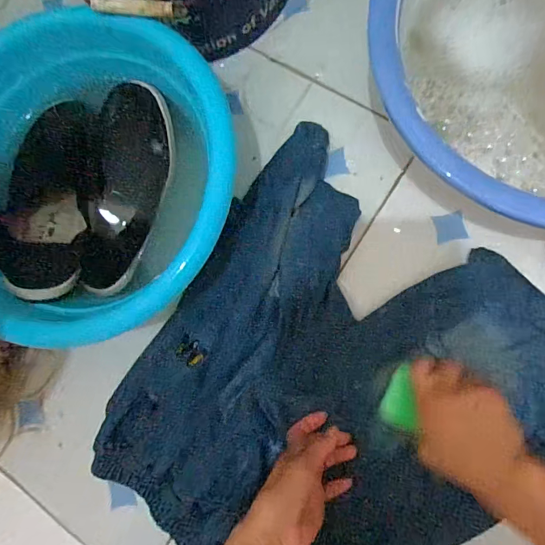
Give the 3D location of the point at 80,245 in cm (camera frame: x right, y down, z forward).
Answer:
(-21.0, -3.0, 42.9)

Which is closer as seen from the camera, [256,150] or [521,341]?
[521,341]

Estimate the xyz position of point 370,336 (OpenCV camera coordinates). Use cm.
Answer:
(10.6, 6.9, 43.5)

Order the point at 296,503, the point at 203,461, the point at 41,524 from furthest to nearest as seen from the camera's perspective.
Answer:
1. the point at 41,524
2. the point at 203,461
3. the point at 296,503

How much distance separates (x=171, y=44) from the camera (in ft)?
1.262

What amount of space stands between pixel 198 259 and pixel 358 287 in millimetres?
184

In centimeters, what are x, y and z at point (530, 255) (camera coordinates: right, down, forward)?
(27.0, -1.8, 42.0)

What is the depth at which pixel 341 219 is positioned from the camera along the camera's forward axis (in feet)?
1.417

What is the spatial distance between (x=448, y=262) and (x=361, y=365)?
0.480ft

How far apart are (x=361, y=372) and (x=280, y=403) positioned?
9.3 cm

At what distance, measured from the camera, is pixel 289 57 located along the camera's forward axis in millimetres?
473

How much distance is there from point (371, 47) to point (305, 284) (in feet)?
0.783

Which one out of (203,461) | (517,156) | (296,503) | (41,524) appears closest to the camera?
(296,503)

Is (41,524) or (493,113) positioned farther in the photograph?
(41,524)

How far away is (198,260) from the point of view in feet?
1.188

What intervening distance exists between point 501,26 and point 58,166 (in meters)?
0.491

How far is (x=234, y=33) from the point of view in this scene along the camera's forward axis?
450mm

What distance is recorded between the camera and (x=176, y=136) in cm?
44.3

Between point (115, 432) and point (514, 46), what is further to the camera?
point (115, 432)

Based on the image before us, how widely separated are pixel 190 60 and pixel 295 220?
0.191 meters

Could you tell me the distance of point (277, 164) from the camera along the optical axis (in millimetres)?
441

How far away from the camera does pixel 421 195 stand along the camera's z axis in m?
0.442

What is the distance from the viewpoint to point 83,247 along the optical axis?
1.410 feet
